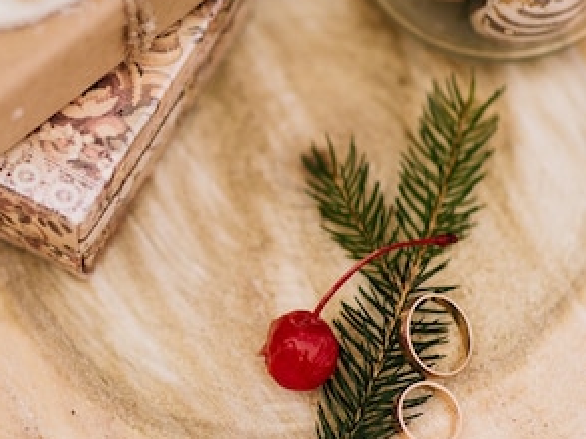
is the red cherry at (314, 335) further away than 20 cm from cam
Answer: yes
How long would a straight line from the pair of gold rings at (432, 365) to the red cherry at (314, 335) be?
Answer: about 3.4 cm
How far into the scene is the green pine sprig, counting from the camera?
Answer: about 48.1 cm
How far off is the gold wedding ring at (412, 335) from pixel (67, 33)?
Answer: about 11.6 cm
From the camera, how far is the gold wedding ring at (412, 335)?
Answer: about 47.8 cm
